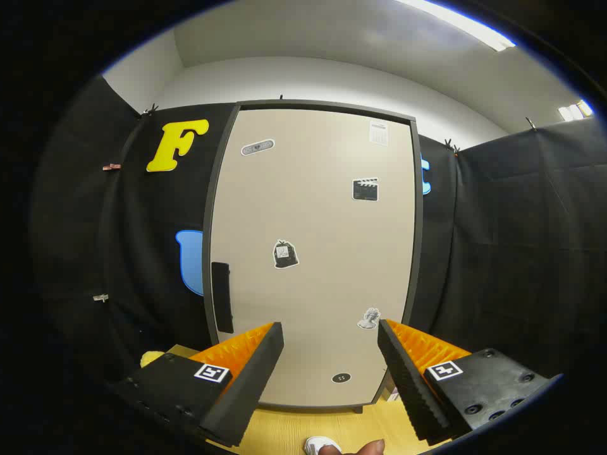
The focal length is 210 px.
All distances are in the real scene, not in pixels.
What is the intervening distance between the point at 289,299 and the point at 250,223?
15.9cm

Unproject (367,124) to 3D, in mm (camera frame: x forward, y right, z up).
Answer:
(342, 116, 231)

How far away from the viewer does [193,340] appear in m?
0.663

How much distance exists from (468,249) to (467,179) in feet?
1.426

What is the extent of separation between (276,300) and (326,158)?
29.1 centimetres

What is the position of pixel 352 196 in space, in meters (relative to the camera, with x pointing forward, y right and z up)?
(0.334, 0.080, 0.059)

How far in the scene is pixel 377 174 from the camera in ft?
1.100

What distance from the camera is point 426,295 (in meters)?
0.903

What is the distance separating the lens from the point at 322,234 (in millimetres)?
332

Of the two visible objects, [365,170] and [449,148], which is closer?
[365,170]

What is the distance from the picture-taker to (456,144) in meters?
0.951

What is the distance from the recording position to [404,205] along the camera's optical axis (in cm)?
33.1

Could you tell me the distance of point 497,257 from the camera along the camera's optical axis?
1.952ft

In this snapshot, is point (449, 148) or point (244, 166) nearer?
point (244, 166)

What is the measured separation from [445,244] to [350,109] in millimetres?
953

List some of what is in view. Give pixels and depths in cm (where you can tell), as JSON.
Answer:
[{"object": "dark vertical handle", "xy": [221, 297], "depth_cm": 33.0}, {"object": "shoe cabinet", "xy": [313, 253], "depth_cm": 33.2}, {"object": "light wooden floor", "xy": [294, 430]}]

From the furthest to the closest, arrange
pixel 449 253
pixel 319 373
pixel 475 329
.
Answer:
pixel 449 253 → pixel 475 329 → pixel 319 373

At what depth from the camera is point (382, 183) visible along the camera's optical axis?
33.4 cm
